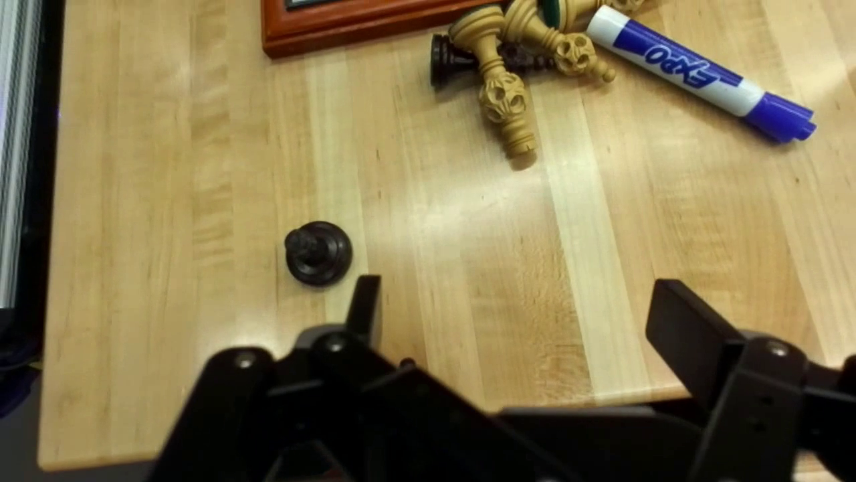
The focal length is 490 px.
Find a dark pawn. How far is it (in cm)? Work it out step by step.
Position in the image: (319, 255)
Endpoints: (285, 257), (352, 251)
Apparent size = √((352 − 285)² + (257 − 251)²) = 67 px
Actual size ≈ 3.7 cm
Depth = focal length × actual size / apparent size = 490 × 3.7 / 67 = 27.1 cm
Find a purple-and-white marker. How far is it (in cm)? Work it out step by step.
Position in the image: (701, 73)
Endpoints: (589, 20), (810, 135)
Apparent size = √((810 − 589)² + (135 − 20)²) = 249 px
Actual size ≈ 12.2 cm
Depth = focal length × actual size / apparent size = 490 × 12.2 / 249 = 24.0 cm
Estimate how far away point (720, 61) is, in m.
0.27
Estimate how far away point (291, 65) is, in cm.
30.8
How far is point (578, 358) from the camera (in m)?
0.24
